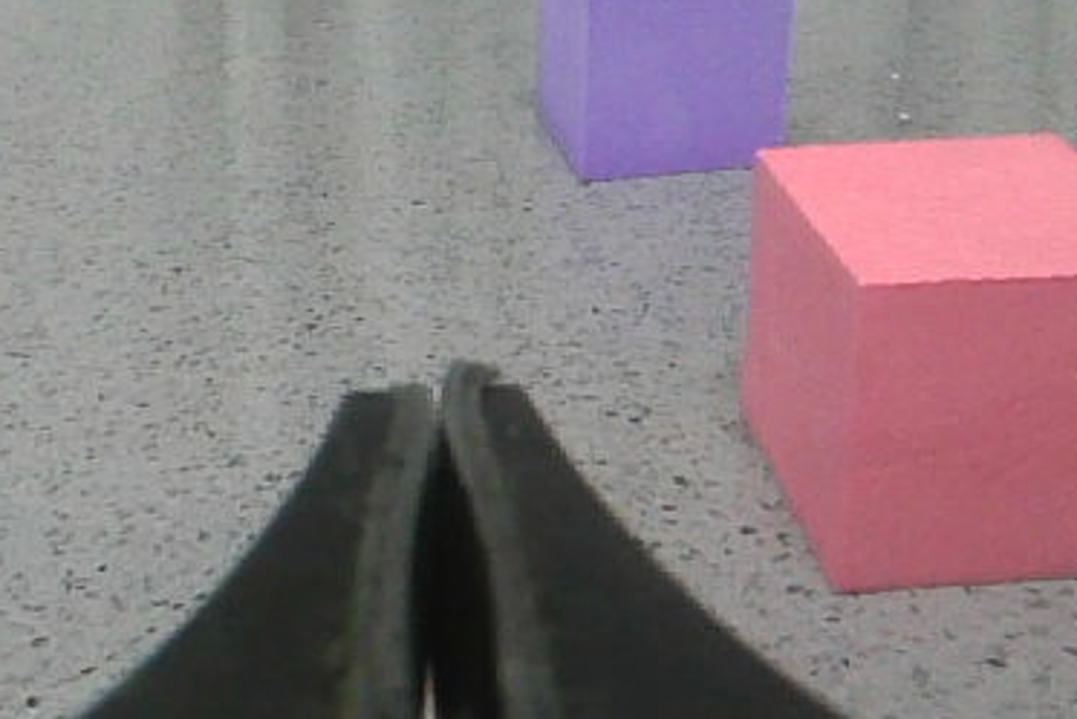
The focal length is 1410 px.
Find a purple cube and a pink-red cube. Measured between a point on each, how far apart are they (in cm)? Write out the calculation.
Purple cube: at (668, 21), depth: about 39.6 cm
Pink-red cube: at (988, 330), depth: about 22.5 cm
Offset across the image: about 6.8 cm
Depth offset = 39.6 - 22.5 = 17.1 cm
Distance = sqrt(offset across the image^2 + depth offset^2) = sqrt(6.8^2 + 17.1^2) = 18.4 cm
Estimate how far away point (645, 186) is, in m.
0.406
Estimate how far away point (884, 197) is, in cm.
25.2
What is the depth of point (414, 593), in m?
0.094
